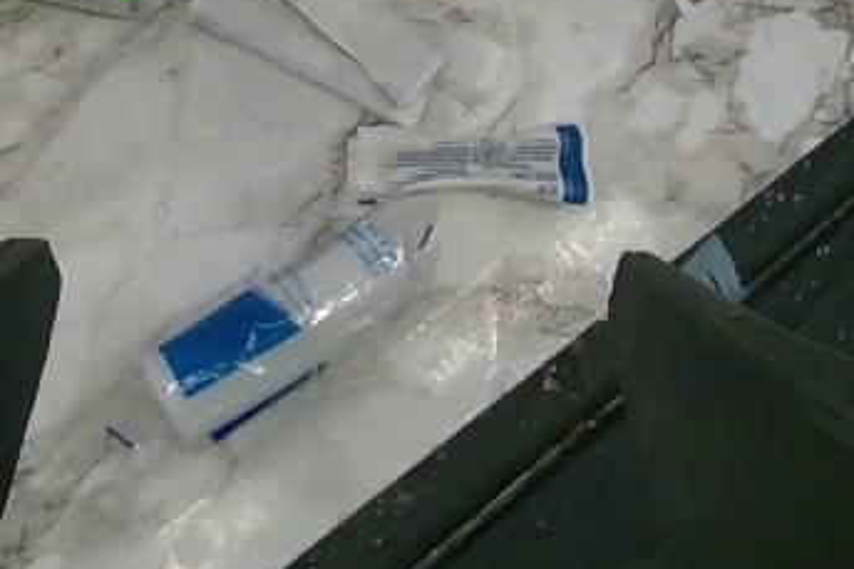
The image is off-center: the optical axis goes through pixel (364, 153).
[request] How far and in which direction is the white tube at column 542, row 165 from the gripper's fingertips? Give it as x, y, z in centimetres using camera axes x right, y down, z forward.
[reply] [6.7, -1.5, 18.4]
